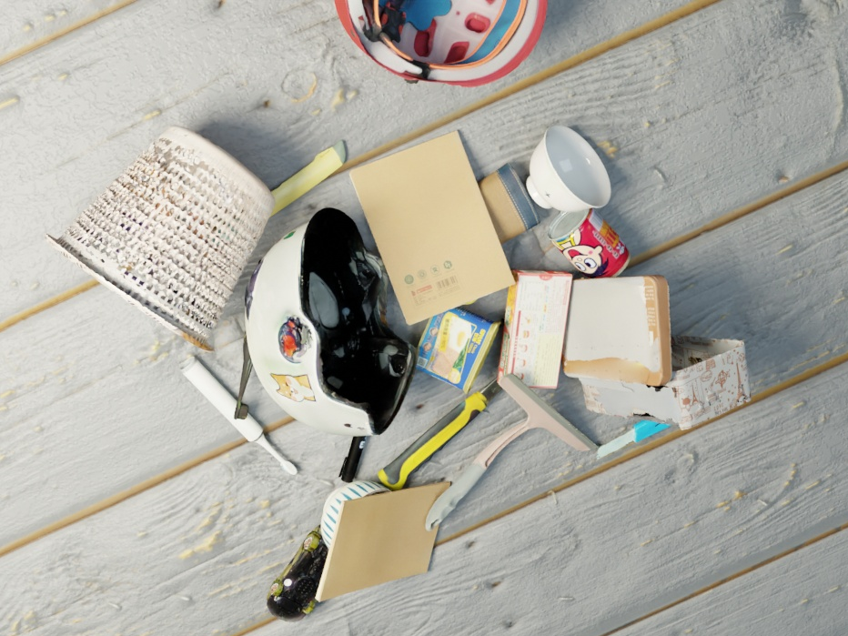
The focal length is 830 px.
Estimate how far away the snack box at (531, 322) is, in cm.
109.9
